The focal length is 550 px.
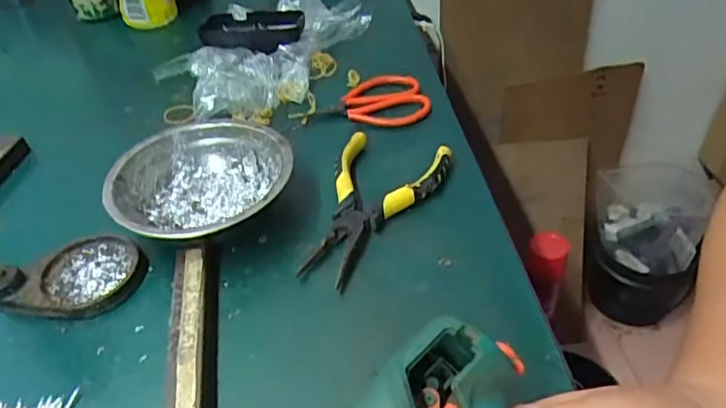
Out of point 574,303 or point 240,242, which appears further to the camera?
point 574,303

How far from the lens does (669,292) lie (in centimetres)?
106.4

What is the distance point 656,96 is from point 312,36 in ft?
2.088

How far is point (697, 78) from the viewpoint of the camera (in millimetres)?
878

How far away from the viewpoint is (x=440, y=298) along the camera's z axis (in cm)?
34.3

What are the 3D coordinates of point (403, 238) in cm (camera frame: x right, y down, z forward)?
(2.8, 2.3, 37.4)

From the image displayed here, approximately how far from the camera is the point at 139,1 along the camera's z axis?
0.617 metres

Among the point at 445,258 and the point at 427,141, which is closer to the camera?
the point at 445,258

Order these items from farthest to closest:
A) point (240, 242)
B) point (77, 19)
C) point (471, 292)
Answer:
point (77, 19), point (240, 242), point (471, 292)

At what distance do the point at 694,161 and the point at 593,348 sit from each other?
404 millimetres

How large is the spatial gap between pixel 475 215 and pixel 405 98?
5.31 inches

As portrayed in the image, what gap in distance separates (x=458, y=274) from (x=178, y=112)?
30.3cm

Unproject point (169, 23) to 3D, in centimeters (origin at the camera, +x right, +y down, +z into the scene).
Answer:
(-22.5, -21.1, 64.5)

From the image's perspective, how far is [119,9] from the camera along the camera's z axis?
2.106 feet

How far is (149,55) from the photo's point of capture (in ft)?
2.141

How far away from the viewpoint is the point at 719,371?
23.7 cm

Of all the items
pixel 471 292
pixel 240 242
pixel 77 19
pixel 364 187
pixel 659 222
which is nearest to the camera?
pixel 471 292

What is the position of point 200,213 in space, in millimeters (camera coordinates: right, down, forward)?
(-115, 7, 391)

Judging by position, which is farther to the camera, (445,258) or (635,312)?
(635,312)

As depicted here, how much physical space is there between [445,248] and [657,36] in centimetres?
64.8

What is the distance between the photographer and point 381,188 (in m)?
0.441

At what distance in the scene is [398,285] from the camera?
13.71 inches

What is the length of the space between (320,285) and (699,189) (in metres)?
0.960
